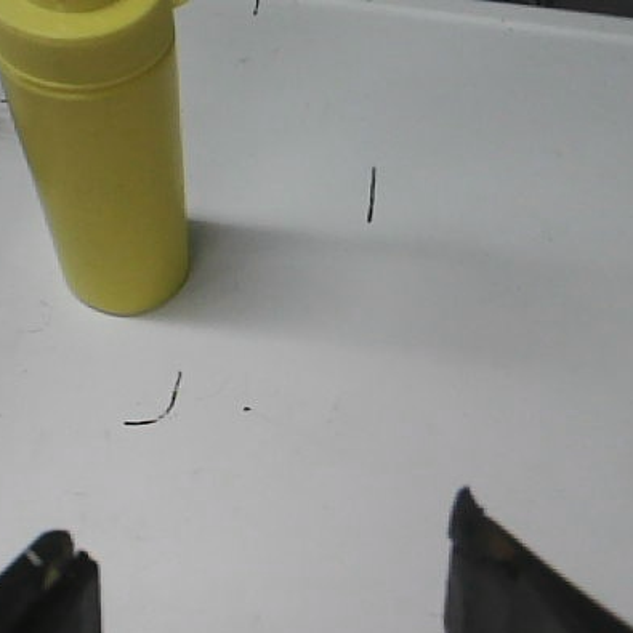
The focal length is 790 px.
If the photo were mistakenly rotated 180 degrees and then flipped left-to-right, which side of centre would the yellow squeeze bottle located at column 85, row 64 be on, right or left?
Left.
Does the yellow squeeze bottle located at column 85, row 64 fall inside the right half of the frame?
No.
